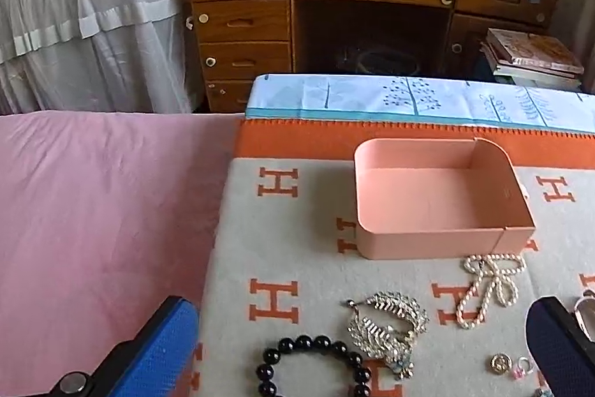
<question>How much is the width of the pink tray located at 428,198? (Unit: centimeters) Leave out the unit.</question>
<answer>18.1</answer>
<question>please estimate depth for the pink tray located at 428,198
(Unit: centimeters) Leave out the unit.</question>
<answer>43.6</answer>
